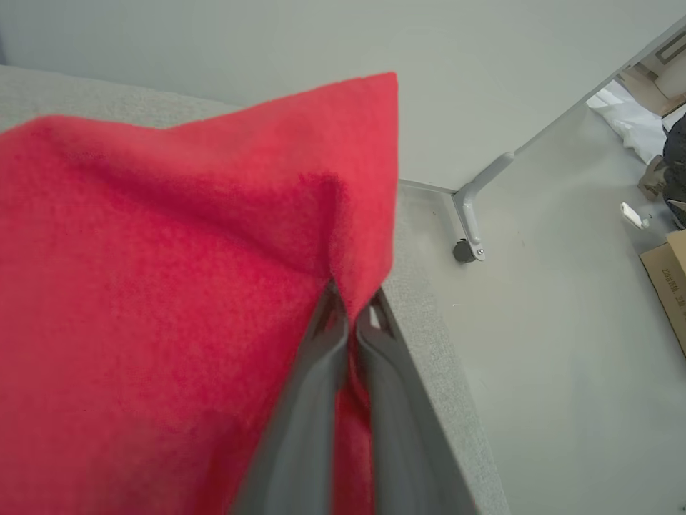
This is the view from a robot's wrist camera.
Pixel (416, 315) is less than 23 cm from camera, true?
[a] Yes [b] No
b
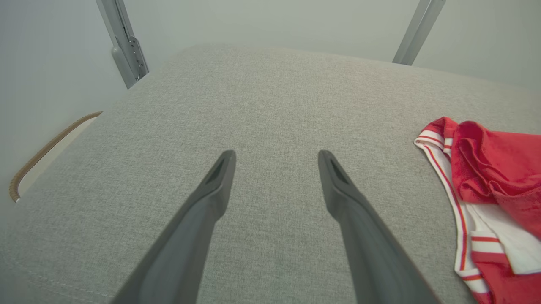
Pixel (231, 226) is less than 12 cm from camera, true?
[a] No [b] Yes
a
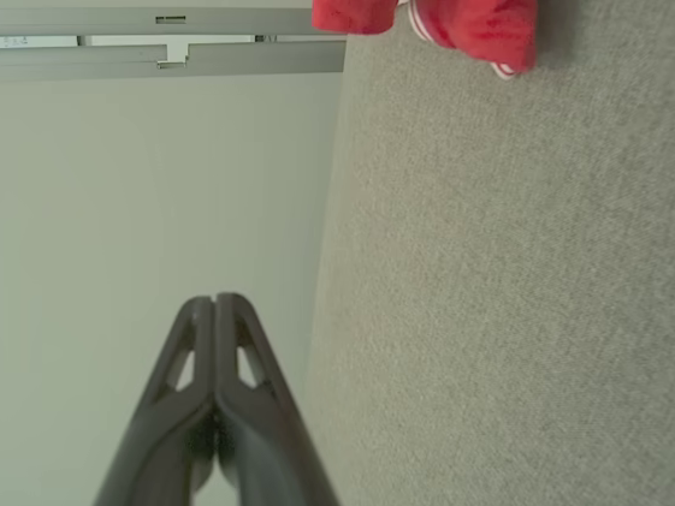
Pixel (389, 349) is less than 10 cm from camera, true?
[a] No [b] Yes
a
